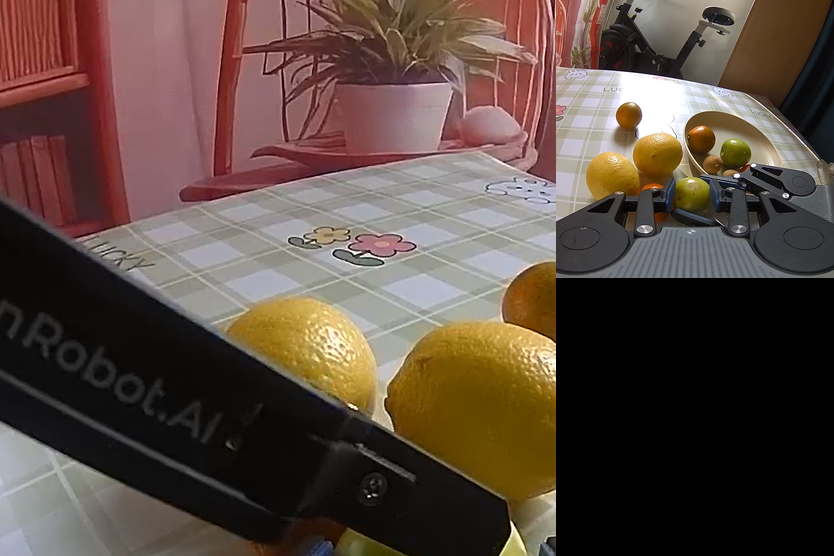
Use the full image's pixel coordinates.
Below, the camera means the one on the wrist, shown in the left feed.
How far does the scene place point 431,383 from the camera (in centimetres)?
18.3

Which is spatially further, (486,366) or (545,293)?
(545,293)

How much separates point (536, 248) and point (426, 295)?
0.350 ft

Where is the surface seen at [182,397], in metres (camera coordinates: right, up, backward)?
(-0.009, -0.011, -0.063)

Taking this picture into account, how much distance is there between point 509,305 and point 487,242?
0.15 m

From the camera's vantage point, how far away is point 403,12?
722 millimetres

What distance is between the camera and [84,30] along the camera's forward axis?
649 mm

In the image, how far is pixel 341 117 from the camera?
75.1 cm

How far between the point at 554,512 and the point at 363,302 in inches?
6.84

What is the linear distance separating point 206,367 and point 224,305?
0.968ft

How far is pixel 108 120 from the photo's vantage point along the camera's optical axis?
0.69 m

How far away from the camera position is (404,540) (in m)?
0.10

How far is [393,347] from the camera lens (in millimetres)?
298

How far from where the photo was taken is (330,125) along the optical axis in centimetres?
75.4

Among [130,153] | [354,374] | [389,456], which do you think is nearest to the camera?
[389,456]

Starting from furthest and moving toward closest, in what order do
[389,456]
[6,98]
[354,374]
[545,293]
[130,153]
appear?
[130,153], [6,98], [545,293], [354,374], [389,456]

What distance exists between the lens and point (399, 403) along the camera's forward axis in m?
0.19

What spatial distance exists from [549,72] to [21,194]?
0.65m

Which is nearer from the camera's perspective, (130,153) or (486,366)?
(486,366)

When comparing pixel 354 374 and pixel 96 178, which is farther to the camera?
pixel 96 178

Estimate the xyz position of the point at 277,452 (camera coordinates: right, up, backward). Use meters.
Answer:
(0.000, -0.018, -0.066)

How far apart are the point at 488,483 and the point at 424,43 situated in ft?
2.16

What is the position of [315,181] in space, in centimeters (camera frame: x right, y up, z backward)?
(3.1, 8.4, -58.0)
